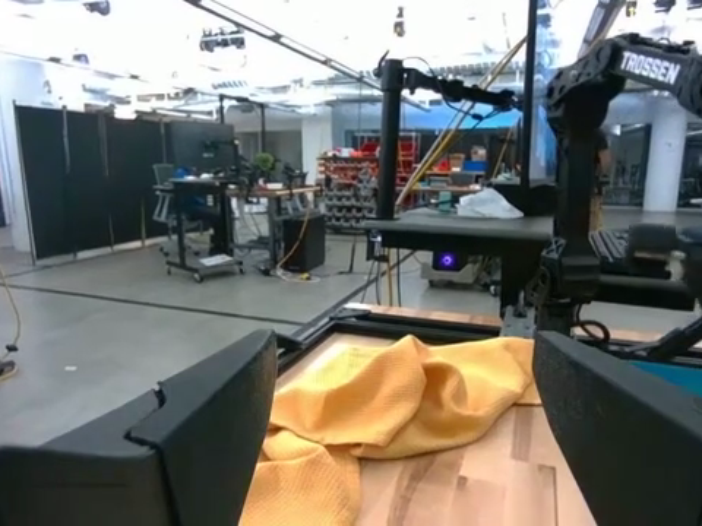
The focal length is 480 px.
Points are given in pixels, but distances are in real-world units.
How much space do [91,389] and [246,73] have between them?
403.9 cm

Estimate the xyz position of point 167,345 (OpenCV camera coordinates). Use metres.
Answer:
(-1.067, 0.482, 2.778)

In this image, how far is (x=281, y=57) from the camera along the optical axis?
202.51 inches

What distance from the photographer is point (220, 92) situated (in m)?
5.385

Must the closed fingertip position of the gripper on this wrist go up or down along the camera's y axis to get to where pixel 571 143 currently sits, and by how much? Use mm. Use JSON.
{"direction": "up", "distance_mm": 186}

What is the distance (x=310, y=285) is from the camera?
3.862 m

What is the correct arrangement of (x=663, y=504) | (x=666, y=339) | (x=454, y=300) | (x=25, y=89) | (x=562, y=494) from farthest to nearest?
(x=25, y=89)
(x=454, y=300)
(x=666, y=339)
(x=562, y=494)
(x=663, y=504)

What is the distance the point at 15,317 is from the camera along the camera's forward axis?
10.641ft

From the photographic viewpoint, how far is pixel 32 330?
3.047 m

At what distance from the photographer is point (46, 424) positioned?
6.631ft

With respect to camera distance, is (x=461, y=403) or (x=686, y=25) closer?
(x=461, y=403)

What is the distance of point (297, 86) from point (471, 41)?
1913 mm

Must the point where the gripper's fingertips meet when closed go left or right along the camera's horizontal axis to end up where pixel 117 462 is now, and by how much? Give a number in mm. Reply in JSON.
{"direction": "left", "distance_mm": 38}

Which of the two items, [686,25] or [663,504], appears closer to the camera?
[663,504]

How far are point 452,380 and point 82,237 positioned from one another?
4.955 metres

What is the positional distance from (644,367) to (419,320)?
36.8 centimetres

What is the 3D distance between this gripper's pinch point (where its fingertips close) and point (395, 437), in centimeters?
40.3

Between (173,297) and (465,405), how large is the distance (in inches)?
136.19

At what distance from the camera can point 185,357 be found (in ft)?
8.593

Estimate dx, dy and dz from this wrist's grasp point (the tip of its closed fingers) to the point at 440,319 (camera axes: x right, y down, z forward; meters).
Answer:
(0.146, 0.079, 0.721)

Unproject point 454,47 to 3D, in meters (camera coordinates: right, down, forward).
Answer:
(1.027, -2.141, 4.674)

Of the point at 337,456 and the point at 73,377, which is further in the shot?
the point at 73,377

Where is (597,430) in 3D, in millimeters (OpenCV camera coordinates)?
(43, 29, 80)

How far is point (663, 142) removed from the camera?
4039 mm

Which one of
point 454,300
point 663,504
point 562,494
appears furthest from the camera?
point 454,300

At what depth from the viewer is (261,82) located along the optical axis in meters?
5.324

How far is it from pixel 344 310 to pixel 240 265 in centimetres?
360.0
